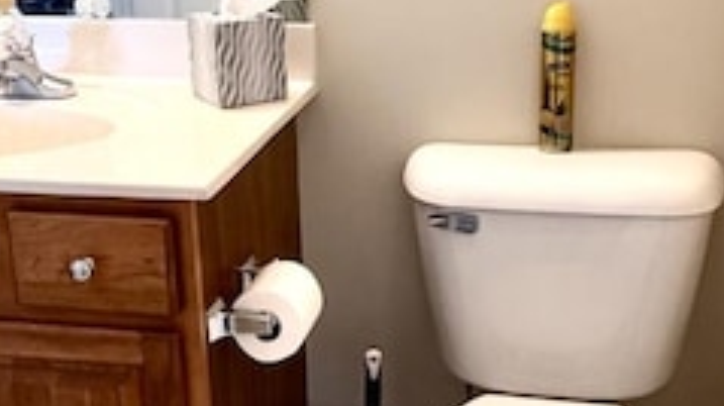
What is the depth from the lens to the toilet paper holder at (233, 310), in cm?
148.5
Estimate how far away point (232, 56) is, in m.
1.662
